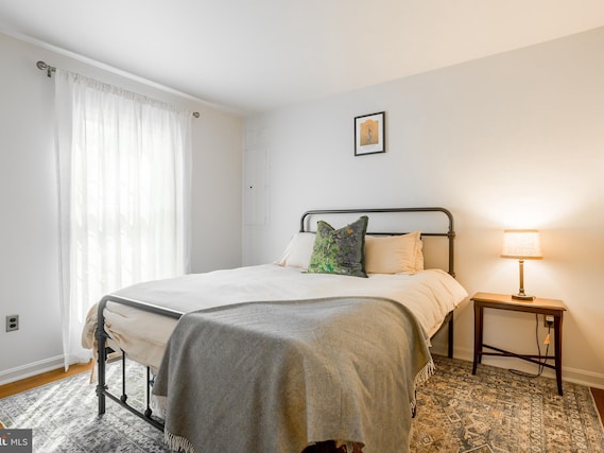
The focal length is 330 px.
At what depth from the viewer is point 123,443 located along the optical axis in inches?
66.4

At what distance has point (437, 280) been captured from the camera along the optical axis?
2.45m

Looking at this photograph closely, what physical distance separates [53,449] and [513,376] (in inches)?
116

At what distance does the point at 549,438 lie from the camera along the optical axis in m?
1.75

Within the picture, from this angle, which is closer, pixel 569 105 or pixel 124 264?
pixel 569 105

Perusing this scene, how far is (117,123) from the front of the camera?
9.56ft

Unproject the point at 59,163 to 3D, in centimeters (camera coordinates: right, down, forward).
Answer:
(-188, -49, 256)

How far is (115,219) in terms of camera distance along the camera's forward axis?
290cm

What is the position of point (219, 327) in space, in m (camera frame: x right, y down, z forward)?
(-0.32, 0.38, 1.26)

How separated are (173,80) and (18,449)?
9.70ft

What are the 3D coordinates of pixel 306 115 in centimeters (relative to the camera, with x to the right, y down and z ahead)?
(5, -127, 380)

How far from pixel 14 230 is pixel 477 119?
3704 millimetres

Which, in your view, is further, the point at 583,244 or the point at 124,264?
the point at 124,264

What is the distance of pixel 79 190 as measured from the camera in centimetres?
266

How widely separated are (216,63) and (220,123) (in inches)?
47.9

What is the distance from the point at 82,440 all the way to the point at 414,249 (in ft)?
8.13

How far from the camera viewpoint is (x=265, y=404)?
1058 mm

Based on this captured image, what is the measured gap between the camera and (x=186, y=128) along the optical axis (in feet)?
11.6

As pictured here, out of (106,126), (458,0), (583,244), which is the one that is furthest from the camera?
(106,126)

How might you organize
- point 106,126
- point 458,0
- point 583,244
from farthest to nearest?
point 106,126
point 583,244
point 458,0

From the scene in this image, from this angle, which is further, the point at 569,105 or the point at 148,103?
the point at 148,103

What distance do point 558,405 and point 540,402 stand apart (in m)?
0.09

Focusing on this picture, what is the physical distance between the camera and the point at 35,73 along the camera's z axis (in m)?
2.50
